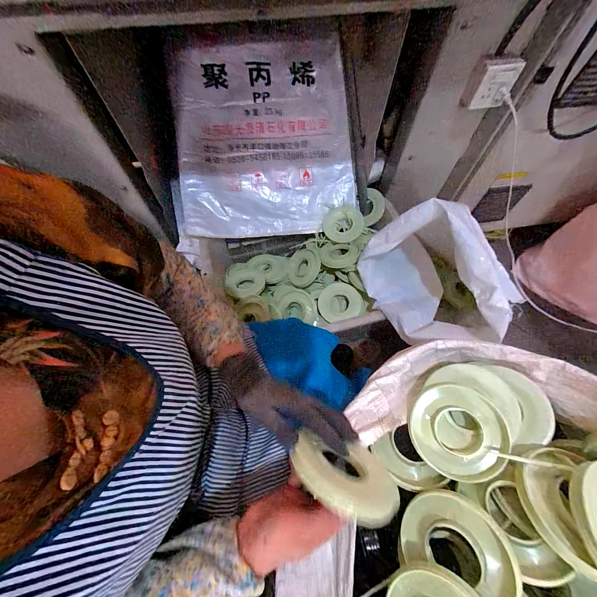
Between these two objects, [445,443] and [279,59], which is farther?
[279,59]

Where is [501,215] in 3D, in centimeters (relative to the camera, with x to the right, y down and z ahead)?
(73.0, -30.0, 94.3)

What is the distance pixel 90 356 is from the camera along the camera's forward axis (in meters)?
0.20

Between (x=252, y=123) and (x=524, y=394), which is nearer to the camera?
(x=524, y=394)

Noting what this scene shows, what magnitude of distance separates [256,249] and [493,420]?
2.562 feet

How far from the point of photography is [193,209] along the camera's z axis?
0.81 meters

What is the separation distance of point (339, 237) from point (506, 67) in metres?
0.52

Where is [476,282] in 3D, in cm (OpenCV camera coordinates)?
(36.2, -3.4, 53.3)

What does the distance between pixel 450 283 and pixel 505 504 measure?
0.74 meters

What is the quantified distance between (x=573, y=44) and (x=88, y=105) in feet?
3.21

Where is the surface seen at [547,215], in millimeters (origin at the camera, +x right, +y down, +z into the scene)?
(901, -302, 950)

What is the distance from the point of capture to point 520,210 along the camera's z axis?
0.96 metres

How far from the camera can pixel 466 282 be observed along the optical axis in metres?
0.55

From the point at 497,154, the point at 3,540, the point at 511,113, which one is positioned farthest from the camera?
the point at 497,154

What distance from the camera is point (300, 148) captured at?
87.1cm

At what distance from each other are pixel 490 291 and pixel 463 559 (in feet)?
1.42

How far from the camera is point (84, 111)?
0.55m

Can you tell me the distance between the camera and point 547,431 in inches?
14.98

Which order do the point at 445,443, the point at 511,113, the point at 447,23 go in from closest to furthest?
the point at 445,443 < the point at 447,23 < the point at 511,113

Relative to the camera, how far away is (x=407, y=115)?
0.72 meters

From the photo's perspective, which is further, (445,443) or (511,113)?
(511,113)

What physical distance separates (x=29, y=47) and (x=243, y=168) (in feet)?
1.61

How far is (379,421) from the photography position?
1.354 ft
